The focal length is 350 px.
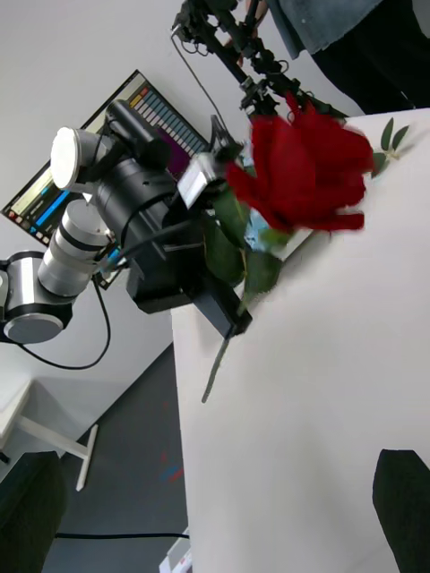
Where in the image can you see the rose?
(300, 171)

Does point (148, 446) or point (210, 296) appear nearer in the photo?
point (210, 296)

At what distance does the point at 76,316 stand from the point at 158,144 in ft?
8.551

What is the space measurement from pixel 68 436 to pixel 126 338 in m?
1.152

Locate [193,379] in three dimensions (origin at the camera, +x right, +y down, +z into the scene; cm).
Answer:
(-3.3, 18.4, 70.9)

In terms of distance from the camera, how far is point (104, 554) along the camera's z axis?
74.12 inches

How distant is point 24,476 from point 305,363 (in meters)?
0.445

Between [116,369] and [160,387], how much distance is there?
0.549m

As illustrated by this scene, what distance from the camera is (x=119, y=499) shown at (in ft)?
7.013

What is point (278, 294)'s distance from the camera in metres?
0.658

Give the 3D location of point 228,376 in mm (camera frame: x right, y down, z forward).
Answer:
(32, 156, 618)

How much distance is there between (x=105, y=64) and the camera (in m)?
2.030

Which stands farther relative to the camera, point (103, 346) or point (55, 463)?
point (103, 346)

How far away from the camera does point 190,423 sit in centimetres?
62.2

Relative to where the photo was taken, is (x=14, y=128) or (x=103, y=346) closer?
(x=14, y=128)

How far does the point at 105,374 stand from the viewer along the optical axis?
9.791ft

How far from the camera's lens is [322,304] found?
0.536 meters

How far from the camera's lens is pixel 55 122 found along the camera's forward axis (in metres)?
2.086
